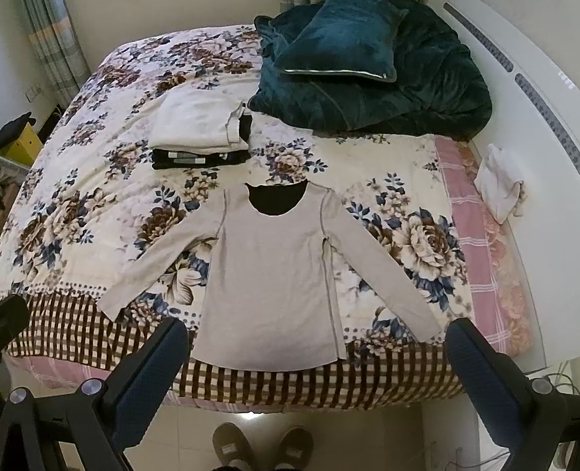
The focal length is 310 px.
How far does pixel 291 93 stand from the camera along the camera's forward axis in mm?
499

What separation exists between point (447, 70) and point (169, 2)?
4.621 feet

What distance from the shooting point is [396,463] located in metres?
0.796

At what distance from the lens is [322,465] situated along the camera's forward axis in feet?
2.636

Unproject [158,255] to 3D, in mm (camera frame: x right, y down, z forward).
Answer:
(-189, 29, 417)

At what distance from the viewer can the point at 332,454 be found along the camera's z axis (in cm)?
82.3

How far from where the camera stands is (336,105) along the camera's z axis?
0.485 meters

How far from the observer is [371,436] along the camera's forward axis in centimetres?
84.9

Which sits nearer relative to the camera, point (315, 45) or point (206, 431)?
point (315, 45)

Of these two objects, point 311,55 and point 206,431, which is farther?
point 206,431

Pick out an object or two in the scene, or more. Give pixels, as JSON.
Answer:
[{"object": "white cloth", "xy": [501, 187]}]

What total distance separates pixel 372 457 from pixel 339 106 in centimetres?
103.1

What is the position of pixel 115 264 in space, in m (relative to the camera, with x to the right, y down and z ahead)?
(-0.264, 0.044, 0.413)

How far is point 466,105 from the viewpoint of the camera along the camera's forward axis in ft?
1.731

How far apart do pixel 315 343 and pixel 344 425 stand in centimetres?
72.3

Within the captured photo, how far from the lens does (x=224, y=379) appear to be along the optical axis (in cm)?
34.4

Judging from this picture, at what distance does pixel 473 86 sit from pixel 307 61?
36.0 cm
